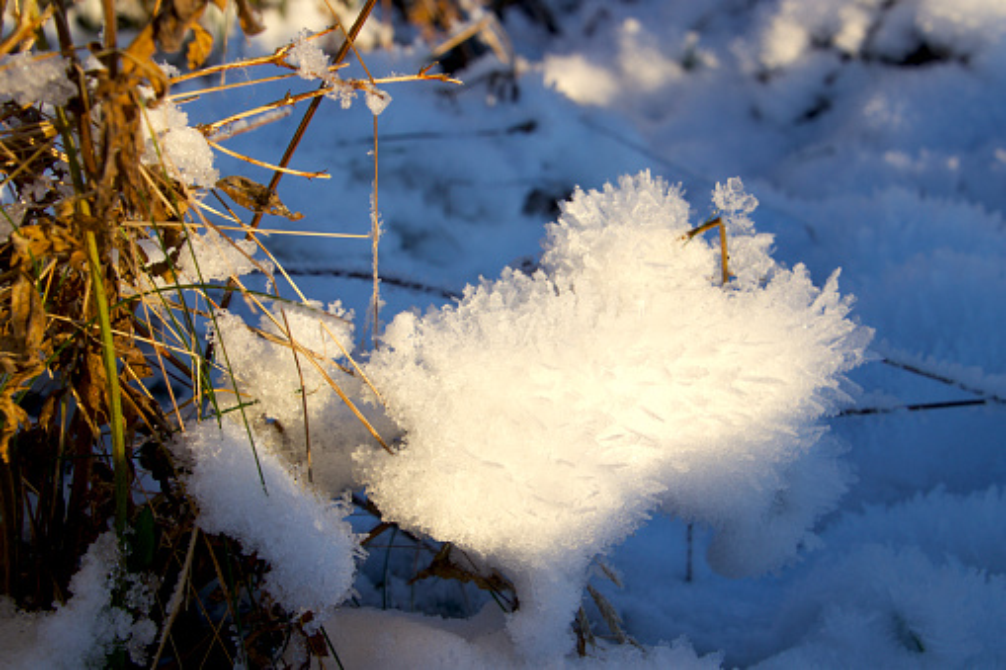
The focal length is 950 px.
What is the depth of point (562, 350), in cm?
33.4
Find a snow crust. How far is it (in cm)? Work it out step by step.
Position in the image: (615, 402)
Edges: (366, 481), (868, 331)
Size in pixels = √((868 - 366)² + (481 - 331)²) = 524 px
Actual size ≈ 18.9 cm
Distance from the camera = focal length × actual size / size in pixels = 950 × 18.9 / 524 = 34.3 cm
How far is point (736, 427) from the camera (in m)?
0.348
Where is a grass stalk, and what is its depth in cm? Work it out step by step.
Position in the image: (111, 390)
Edges: (91, 232), (119, 540)
Size in pixels = √((119 - 91)² + (540 - 232)²) = 309 px
Actual size ≈ 9.4 cm
Distance from the camera = focal length × actual size / size in pixels = 950 × 9.4 / 309 = 28.9 cm
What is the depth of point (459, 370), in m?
0.337
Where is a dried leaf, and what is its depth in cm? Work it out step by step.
Position in the image: (255, 196)
Edges: (220, 180), (301, 218)
Size in pixels = √((301 - 220)² + (218 - 180)²) = 89 px
Actual size ≈ 3.2 cm
Distance from the camera = focal length × actual size / size in pixels = 950 × 3.2 / 89 = 34.2 cm
